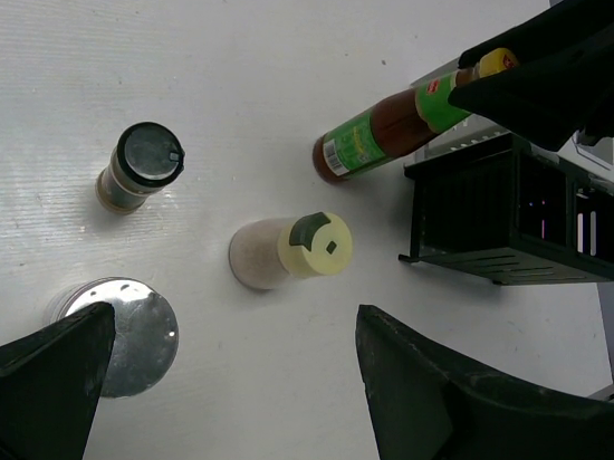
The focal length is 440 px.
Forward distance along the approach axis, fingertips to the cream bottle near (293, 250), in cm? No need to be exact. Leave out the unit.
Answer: 13
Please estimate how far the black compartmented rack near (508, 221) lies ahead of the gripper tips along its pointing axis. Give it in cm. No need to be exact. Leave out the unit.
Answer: 20
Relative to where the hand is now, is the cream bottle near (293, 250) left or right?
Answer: right
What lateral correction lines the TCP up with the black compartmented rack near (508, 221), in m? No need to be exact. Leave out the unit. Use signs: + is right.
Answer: 0.24
